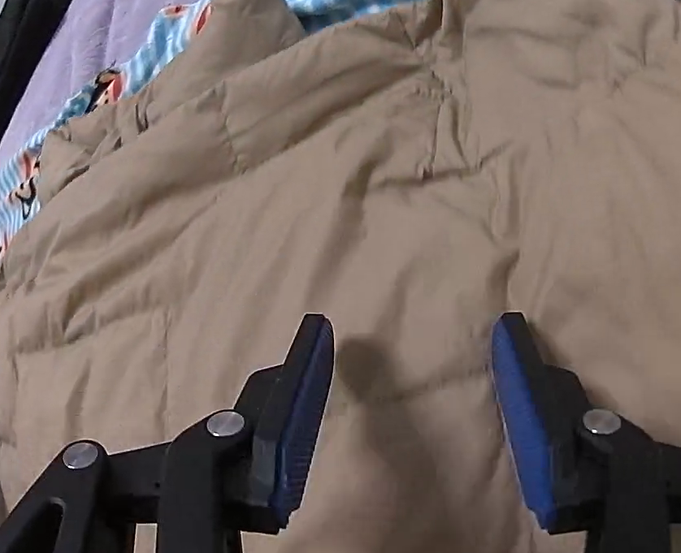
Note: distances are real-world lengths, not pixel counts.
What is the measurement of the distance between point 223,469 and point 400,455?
0.070 meters

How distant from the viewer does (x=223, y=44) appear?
0.685ft

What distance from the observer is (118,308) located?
0.215 m

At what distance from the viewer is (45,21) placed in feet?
1.754

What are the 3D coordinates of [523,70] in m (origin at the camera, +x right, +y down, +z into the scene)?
(0.062, -0.070, 0.151)

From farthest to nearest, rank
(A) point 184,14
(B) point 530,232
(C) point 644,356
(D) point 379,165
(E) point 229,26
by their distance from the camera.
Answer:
(A) point 184,14
(E) point 229,26
(D) point 379,165
(B) point 530,232
(C) point 644,356

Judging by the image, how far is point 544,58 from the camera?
14.5cm

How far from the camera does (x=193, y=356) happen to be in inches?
7.27

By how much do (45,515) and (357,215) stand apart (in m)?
0.131

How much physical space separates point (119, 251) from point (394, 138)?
138 millimetres

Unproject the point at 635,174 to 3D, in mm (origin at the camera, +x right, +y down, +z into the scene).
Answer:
(83, -27, 120)

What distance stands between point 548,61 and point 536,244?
0.065 m

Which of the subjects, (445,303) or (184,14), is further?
(184,14)

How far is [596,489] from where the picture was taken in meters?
0.068

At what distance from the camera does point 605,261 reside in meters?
0.122

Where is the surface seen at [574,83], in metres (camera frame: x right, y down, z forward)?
(0.075, -0.062, 0.139)

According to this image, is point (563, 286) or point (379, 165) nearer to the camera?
point (563, 286)

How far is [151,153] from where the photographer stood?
8.30 inches

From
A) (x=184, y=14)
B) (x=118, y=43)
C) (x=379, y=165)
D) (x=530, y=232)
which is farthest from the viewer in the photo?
(x=118, y=43)

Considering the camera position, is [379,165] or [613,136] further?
[379,165]

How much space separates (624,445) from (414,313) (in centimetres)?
8.3

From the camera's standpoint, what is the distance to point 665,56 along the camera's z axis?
0.120m

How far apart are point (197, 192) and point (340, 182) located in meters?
0.073
